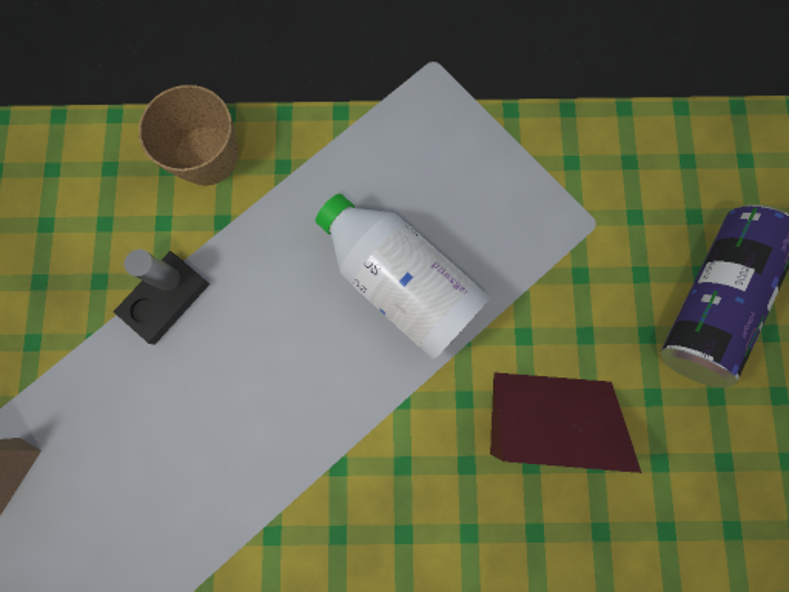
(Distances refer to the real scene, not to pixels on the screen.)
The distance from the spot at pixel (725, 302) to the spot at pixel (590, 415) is 12.3 cm.
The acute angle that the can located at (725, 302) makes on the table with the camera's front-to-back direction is 31 deg.
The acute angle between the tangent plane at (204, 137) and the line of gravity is 90 deg.
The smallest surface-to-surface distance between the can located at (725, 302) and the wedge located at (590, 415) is 4.1 cm.
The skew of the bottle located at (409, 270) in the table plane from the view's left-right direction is 43 deg.
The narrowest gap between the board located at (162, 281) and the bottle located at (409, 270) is 10.0 cm.
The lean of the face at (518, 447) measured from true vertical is 49 deg.
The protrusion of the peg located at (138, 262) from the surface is 5.0 cm.
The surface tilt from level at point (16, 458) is 79 deg.
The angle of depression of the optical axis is 79 deg.
